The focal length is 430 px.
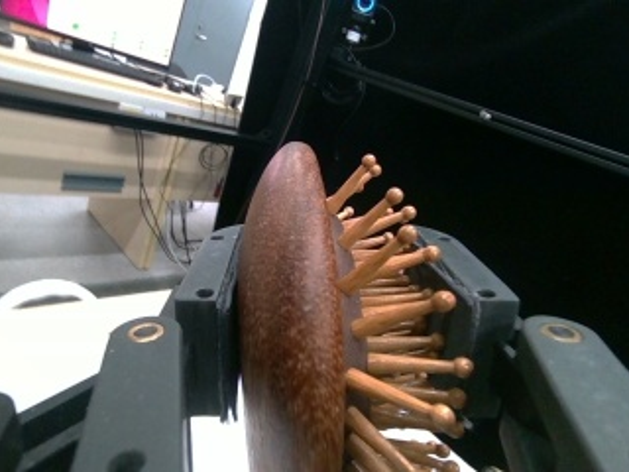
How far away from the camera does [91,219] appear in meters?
1.933

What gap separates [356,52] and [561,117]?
66.6cm

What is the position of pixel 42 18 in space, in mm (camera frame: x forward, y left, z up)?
(1359, 916, 731)

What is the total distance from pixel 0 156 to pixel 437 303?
148.0 centimetres

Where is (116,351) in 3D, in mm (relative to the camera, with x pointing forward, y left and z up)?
(66, 32, -18)

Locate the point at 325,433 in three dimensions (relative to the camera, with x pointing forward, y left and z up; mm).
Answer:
(67, -2, -31)

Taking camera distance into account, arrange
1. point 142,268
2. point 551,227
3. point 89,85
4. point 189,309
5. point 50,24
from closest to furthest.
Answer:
1. point 189,309
2. point 551,227
3. point 89,85
4. point 50,24
5. point 142,268

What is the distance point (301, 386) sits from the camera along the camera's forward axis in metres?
0.068

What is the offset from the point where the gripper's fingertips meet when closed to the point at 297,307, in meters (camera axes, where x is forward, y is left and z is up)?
(-0.041, 0.004, -0.005)

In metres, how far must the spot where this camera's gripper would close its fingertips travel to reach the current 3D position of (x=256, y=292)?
0.037

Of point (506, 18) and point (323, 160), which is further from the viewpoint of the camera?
point (323, 160)

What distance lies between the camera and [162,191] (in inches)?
63.89

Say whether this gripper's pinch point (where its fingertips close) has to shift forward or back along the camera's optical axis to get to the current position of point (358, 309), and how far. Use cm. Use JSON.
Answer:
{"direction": "back", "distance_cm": 2.0}

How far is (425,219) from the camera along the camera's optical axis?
1.332 metres

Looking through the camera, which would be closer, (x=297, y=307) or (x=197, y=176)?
(x=297, y=307)

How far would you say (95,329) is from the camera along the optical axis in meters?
0.475

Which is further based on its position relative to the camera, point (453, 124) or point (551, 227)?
point (453, 124)

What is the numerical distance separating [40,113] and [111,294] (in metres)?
0.765

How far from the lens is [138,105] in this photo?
1349 millimetres

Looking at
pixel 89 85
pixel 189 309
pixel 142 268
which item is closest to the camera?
pixel 189 309

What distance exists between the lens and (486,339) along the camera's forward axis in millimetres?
83

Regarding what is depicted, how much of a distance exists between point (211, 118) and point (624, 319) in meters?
1.393

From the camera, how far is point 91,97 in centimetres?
122.9

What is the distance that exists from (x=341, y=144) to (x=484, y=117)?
53.5 centimetres

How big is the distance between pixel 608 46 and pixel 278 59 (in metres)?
0.868

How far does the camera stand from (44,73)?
1108 mm

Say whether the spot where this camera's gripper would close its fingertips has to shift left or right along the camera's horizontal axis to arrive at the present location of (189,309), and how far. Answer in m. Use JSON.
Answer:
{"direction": "left", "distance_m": 0.024}
